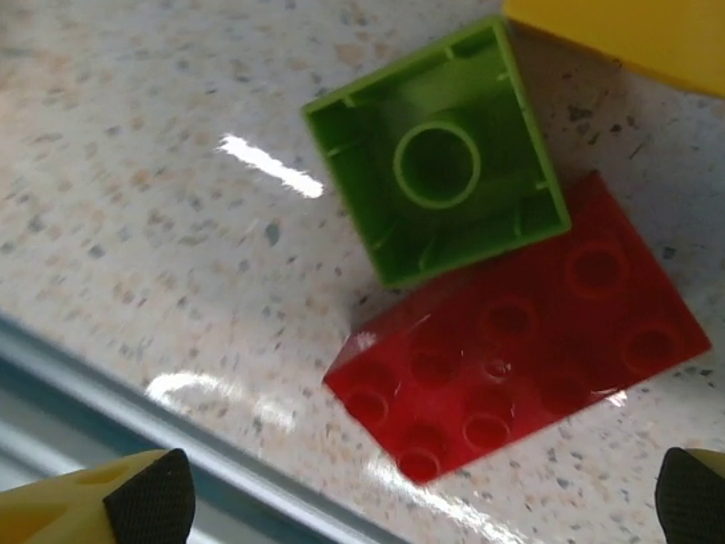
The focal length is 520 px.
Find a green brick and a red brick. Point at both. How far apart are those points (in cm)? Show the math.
Green brick: at (439, 152), depth ≈ 8.7 cm
Red brick: at (522, 331), depth ≈ 8.7 cm
Offset across the image ≈ 3.3 cm
Depth offset = 8.7 - 8.7 = 0.0 cm
Total distance = √(offset across the image² + depth offset²) = √(3.3² + 0.0²) = 3.3 cm
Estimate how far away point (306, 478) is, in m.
0.140
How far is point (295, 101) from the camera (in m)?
0.101
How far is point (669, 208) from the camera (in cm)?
9.5
